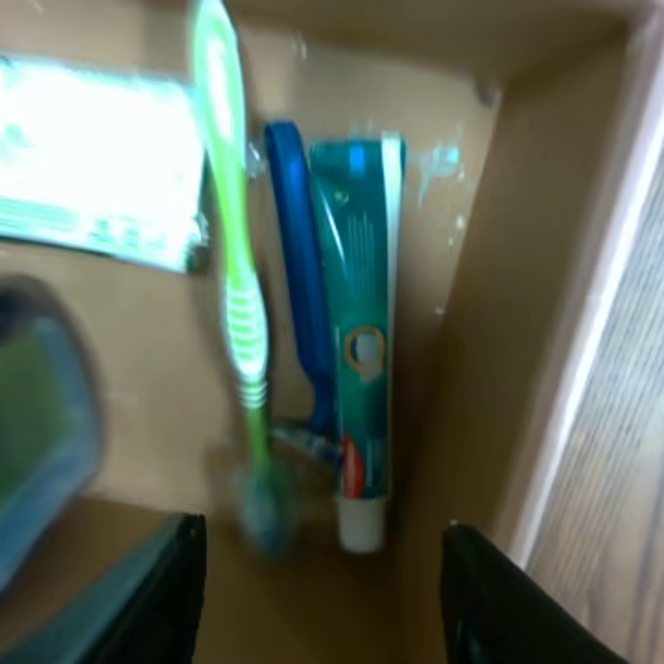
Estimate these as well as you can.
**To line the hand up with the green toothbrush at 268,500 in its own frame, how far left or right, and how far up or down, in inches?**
It's 0.7 in left and 3.3 in down.

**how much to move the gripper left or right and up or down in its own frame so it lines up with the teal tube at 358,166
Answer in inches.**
You'd move 0.5 in right and 1.4 in up.

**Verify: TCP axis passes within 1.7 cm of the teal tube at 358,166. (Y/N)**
N

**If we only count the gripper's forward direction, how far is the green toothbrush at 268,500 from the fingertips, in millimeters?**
Still 104 mm.

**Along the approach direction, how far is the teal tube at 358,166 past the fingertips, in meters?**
Around 0.131 m forward.

